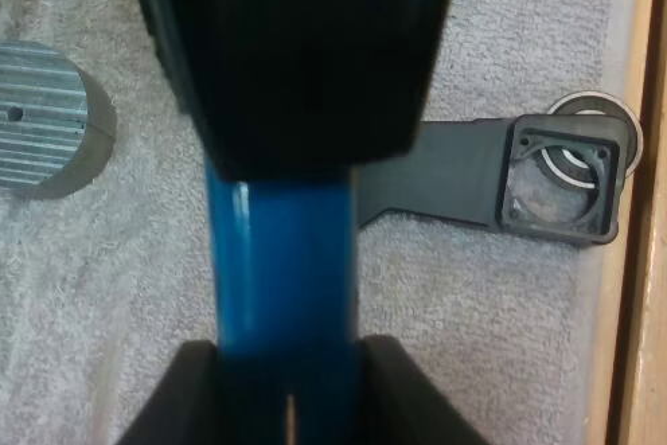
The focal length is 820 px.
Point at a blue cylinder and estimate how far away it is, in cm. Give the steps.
Pixel: (283, 233)
Edges: (217, 314), (356, 304)
Apparent span = sqrt((356 - 217)**2 + (314 - 304)**2) = 139 px
True span ~ 1.5 cm
Depth = focal length * true span / apparent span = 820 * 1.5 / 139 = 8.8 cm
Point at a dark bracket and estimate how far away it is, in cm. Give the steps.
Pixel: (453, 175)
Edges: (489, 229), (498, 119)
Apparent span = sqrt((498 - 489)**2 + (229 - 119)**2) = 110 px
True span ~ 3.4 cm
Depth = focal length * true span / apparent span = 820 * 3.4 / 110 = 25.3 cm
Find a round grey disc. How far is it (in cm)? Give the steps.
Pixel: (28, 123)
Edges: (9, 187), (50, 48)
Apparent span = sqrt((50 - 9)**2 + (187 - 48)**2) = 145 px
True span ~ 4.7 cm
Depth = focal length * true span / apparent span = 820 * 4.7 / 145 = 26.6 cm
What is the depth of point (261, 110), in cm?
7.8
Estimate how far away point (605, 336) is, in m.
0.258
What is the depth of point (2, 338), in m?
0.280
